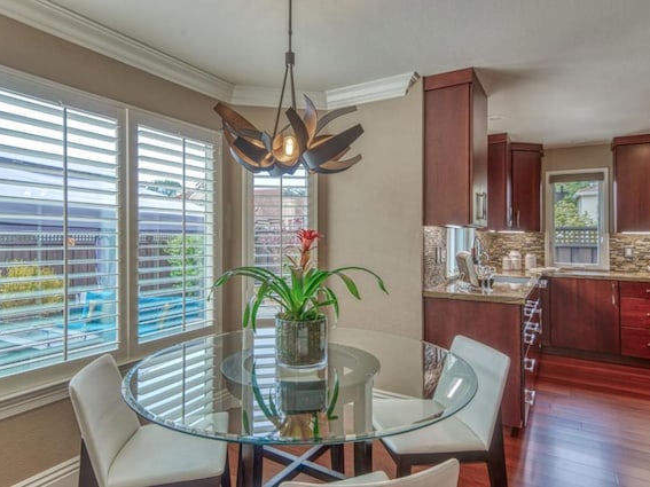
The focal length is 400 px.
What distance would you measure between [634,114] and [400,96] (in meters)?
2.51

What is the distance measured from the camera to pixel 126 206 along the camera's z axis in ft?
7.89

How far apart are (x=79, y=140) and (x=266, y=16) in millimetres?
1215

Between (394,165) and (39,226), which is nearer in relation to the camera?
(39,226)

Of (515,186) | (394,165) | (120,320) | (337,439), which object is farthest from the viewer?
(515,186)

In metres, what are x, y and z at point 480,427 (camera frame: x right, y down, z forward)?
(0.68, 0.81, 1.80)

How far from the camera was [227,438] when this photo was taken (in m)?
1.32

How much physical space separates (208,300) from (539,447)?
2459 millimetres

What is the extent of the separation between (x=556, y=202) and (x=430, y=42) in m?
3.75

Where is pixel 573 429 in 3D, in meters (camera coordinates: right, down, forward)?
(1.76, 1.32, 2.95)

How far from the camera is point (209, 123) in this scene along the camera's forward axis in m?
3.02

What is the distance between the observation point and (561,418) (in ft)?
10.2

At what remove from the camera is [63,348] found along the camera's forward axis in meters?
2.07

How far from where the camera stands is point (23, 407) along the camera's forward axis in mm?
1924

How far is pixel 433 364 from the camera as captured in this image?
6.91ft

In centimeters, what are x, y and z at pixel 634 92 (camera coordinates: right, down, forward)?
(250, -122, 337)

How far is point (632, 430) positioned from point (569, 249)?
2.80 metres

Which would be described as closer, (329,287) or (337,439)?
(337,439)

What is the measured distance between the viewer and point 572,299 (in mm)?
4691

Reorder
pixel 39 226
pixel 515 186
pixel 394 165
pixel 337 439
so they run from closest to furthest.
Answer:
pixel 337 439 < pixel 39 226 < pixel 394 165 < pixel 515 186

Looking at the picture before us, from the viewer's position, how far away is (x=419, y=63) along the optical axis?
280cm

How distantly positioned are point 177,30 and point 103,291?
1557 millimetres

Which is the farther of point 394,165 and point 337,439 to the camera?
point 394,165
